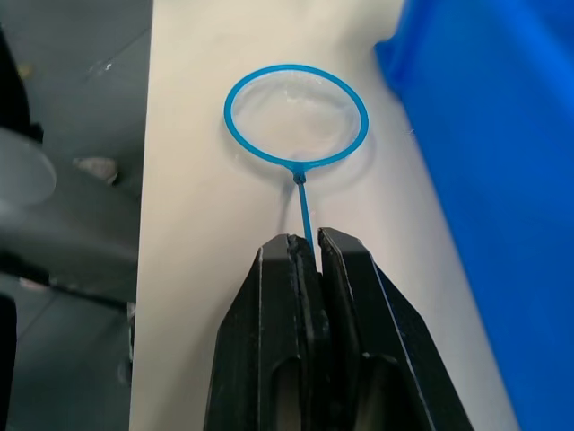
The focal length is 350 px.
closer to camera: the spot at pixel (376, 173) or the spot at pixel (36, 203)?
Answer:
the spot at pixel (376, 173)
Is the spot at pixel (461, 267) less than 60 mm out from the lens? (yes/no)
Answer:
no
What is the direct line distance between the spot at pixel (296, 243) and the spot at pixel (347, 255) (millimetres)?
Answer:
about 15 mm
